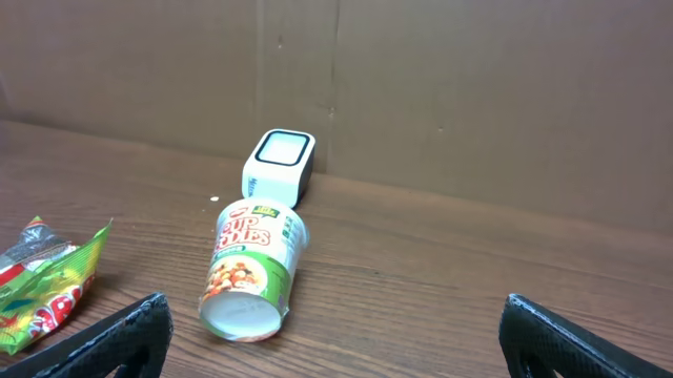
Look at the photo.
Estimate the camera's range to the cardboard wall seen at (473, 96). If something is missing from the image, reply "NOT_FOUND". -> 21.7 in
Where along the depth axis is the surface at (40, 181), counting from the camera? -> 21.4 in
